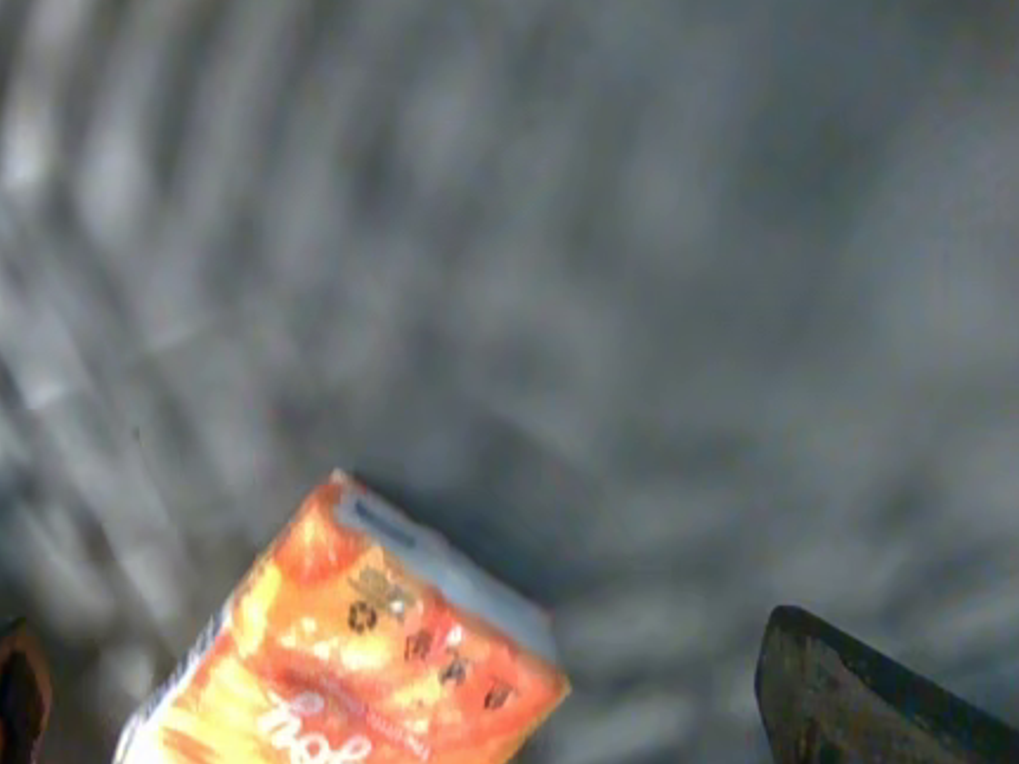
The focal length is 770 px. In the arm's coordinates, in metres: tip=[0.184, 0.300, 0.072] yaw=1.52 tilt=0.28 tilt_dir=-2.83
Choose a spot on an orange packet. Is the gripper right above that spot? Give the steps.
Orange packet: pixel (365, 687)
Going straight down, the gripper lands at: (419, 560)
Offset right in the image ≈ -0.008 m
Offset up in the image ≈ -0.019 m
Image right, in the arm's axes = (cos(yaw), sin(yaw)) = (cos(1.52), sin(1.52)) = (0.051, 0.999)
Image up, in the arm's axes = (-sin(yaw), cos(yaw)) = (-0.999, 0.051)
Move = offset right × image right + offset up × image up = -0.008 × (0.051, 0.999) + (-0.019) × (-0.999, 0.051) = (0.019, -0.009) m
New position = tip + move = (0.184, 0.300) + (0.019, -0.009) = (0.203, 0.291) m
Length of the move = √(0.019² + (-0.009)²) = 0.021 m
Lined up (within 0.02 m)? 0.021 ≥ 0.02, so no
